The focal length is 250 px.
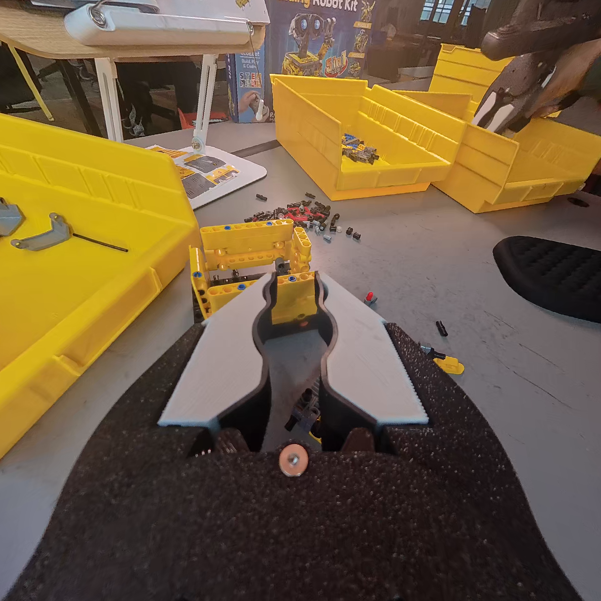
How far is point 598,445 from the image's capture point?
0.182m

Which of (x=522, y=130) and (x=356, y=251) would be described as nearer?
(x=356, y=251)

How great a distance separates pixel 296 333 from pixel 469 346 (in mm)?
159

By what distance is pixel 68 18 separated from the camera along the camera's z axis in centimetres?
18.5

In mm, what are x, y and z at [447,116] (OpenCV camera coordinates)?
(224, -281, 385)

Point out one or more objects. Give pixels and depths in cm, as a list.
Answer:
- yellow brick assembly (250, 250): 20.7 cm
- yellow tray (97, 292): 16.5 cm
- grey table (423, 276): 28.9 cm

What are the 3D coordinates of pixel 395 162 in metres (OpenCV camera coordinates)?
(0.184, -0.266, 0.486)

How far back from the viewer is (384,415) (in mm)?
65

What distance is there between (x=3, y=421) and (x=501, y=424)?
0.299 metres

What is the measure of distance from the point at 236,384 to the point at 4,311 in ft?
0.835

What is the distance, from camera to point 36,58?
2547mm

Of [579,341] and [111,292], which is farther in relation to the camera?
[579,341]

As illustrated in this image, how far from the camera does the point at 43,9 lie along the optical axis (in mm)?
177

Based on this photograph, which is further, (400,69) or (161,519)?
(400,69)

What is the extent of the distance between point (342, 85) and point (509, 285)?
1.623ft

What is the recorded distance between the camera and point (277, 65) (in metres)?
0.529

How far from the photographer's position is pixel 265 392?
0.240 feet

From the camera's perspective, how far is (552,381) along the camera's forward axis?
21.4 cm
